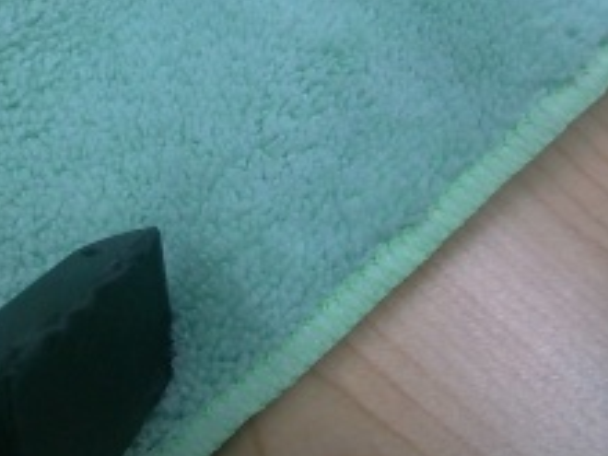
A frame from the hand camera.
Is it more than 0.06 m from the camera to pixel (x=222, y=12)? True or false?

True.

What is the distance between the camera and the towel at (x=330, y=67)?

Approximately 0.114 m.

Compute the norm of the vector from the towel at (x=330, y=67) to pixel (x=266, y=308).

Approximately 0.047 m.

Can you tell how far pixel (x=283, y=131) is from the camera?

Approximately 0.110 m.

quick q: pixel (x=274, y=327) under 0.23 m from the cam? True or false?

True.

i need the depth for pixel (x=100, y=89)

Approximately 0.111 m.

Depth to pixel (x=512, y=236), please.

Approximately 0.103 m.

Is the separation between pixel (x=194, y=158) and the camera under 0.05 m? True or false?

False.

